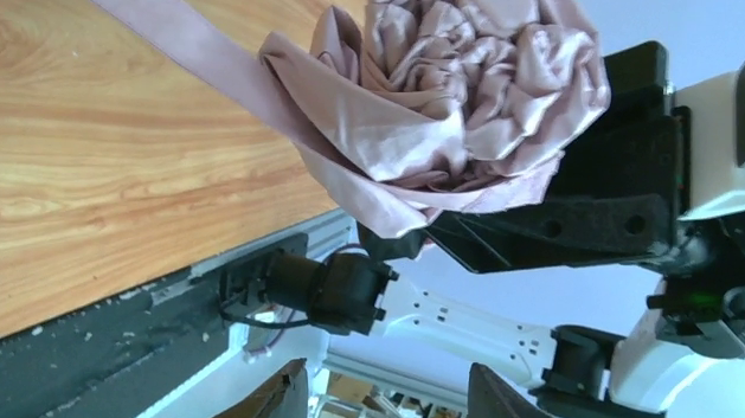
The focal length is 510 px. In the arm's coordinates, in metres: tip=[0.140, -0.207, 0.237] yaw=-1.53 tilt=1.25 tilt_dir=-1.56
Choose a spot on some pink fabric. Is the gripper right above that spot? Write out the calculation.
Pink fabric: pixel (431, 105)
Going straight down, the gripper lands: left of the picture
Error right in the picture: about 0.079 m
Error up in the picture: about 0.028 m
Picture right, in the arm's axes = (cos(yaw), sin(yaw)) = (cos(-1.53), sin(-1.53)) = (0.041, -0.999)
Picture up, in the arm's axes = (-sin(yaw), cos(yaw)) = (0.999, 0.041)
Move = error right * picture right + error up * picture up = 0.079 * (0.041, -0.999) + 0.028 * (0.999, 0.041) = (0.031, -0.078) m
Goal = tip + move = (0.140, -0.207) + (0.031, -0.078) = (0.171, -0.285) m
Length of the move = sqrt(0.031^2 + (-0.078)^2) = 0.084 m
Lined up (within 0.02 m)? 0.084 >= 0.02, so no
